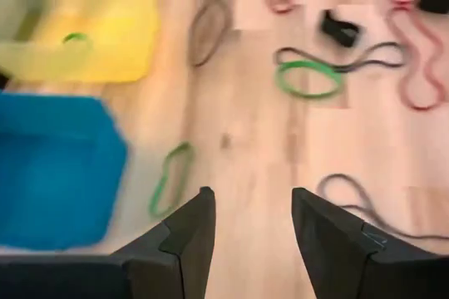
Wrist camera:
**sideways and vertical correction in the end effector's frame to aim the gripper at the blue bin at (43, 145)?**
8.3 in left, then 1.4 in down.

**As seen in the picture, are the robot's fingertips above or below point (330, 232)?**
Above.

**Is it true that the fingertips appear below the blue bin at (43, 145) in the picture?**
Yes.

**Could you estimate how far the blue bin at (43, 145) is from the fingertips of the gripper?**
Approx. 10.9 in.

